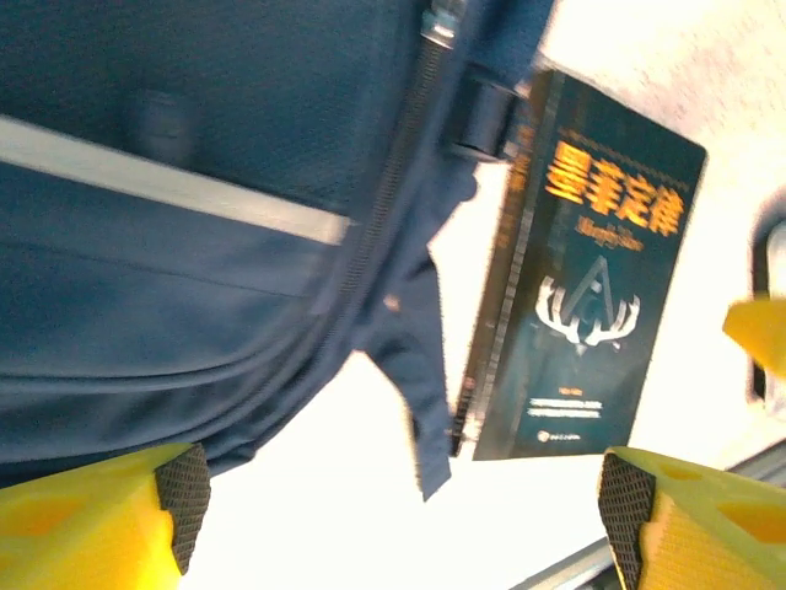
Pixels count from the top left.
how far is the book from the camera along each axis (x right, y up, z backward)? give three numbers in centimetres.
(12.0, 6.4, -26.8)
